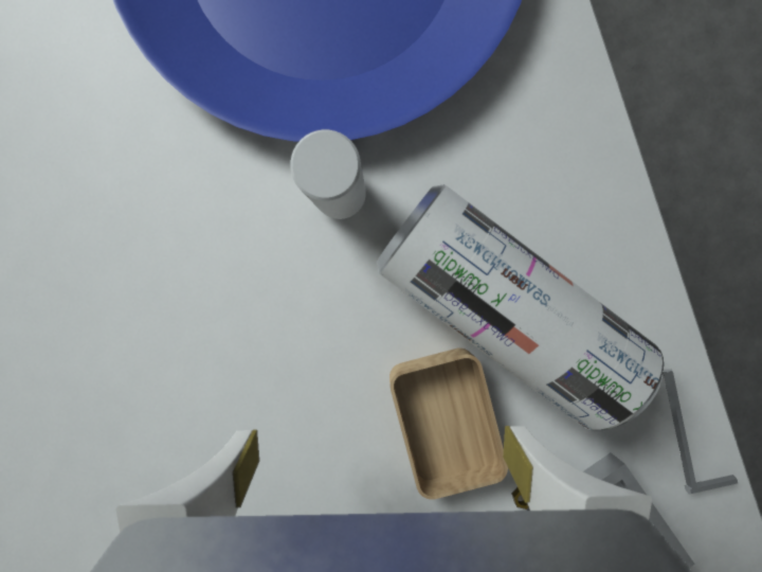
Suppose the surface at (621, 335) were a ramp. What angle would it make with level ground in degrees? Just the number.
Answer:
39
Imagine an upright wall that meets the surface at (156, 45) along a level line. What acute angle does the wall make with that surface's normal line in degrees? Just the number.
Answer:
25
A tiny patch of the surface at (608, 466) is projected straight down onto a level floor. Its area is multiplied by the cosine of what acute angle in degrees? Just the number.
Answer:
90
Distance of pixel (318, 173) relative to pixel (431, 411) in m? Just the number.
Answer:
0.14
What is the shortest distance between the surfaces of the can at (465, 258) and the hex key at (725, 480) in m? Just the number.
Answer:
0.03
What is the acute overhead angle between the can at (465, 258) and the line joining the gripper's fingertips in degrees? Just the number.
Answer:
37
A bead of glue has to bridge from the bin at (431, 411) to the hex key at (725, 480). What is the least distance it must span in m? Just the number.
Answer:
0.10
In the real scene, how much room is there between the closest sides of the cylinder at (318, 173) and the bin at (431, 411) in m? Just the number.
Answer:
0.09
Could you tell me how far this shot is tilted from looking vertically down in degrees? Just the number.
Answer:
2
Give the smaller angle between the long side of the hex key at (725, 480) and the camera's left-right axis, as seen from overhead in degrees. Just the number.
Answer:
77
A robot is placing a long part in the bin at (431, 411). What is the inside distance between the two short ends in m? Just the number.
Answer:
0.07
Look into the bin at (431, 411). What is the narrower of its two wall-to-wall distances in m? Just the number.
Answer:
0.04
